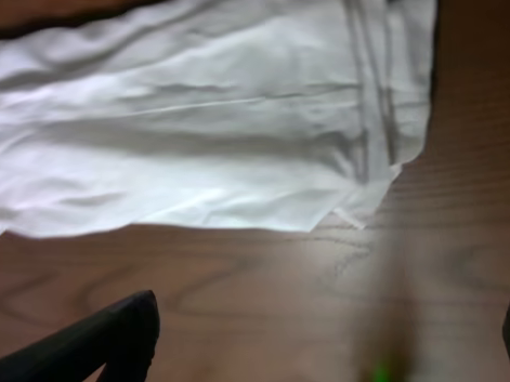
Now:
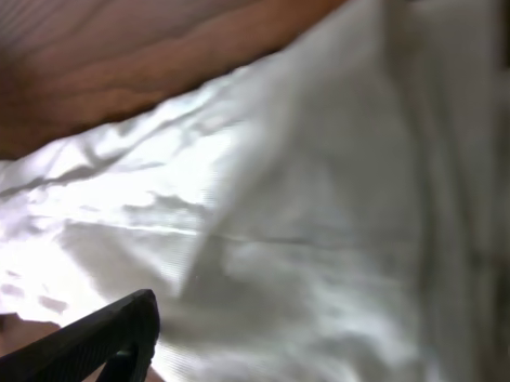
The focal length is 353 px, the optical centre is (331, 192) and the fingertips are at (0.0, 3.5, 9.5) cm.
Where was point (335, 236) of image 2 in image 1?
[315, 88]
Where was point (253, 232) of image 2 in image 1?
[264, 94]
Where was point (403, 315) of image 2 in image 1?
[352, 119]
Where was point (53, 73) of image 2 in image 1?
out of view
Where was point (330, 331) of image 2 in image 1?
[317, 134]
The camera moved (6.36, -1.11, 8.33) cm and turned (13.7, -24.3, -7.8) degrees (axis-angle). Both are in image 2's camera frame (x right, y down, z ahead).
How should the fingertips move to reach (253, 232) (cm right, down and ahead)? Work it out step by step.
Match in image 1: (264, 94)
Lens distortion: small
With the camera's turn undone = (264, 94) rotated by (-13.7, 24.3, 7.8) degrees = (424, 183)
Disparity in x = 424 - 253 = 171 px
Pixels from centre = 424 - 331 = 93 px
Depth = (focal length · move right - pixels from centre · move ahead) / disparity = (353 · 6.36 - 93 · 8.33) / 171 = (2245.08 - 774.69) / 171 = 1470.39 / 171 = 8.6 cm
Right of the camera = (x - centre x) · depth / focal length = (253 - 331) · 8.6 / 353 = -1.9 cm
Down from the camera = (y - centre y) · depth / focal length = (232 - 192) · 8.6 / 353 = 1.0 cm
From the fingertips = (right, down, depth) - fingertips = (-1.9, 1.0, 8.6) - (0.0, 3.5, 9.5) = (-1.9, -2.5, -0.9) cm
Between the fingers? no
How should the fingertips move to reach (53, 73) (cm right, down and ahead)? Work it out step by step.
Match in image 1: out of view, so can't triangulate
Depth ≈ 21.5 cm
Right of the camera ≈ -17.2 cm
Down from the camera ≈ -7.4 cm
From the fingertips = (right, down, depth) - fingertips = (-17.2, -7.4, 21.5) - (0.0, 3.5, 9.5) = (-17.2, -10.9, 12.0) cm
Between the fingers? no
